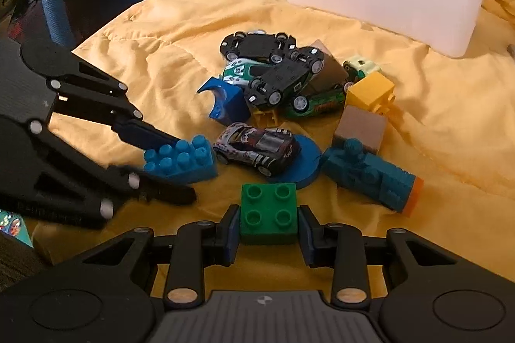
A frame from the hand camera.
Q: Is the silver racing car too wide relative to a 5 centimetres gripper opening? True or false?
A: False
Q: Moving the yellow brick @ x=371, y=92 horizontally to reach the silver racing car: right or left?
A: Left
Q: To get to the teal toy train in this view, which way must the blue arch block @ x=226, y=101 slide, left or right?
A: Right
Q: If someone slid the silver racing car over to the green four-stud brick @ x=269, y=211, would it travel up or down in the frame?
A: Down
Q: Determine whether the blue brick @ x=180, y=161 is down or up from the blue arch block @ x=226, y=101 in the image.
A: Down
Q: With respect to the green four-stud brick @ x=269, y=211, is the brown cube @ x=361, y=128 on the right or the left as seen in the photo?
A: Right
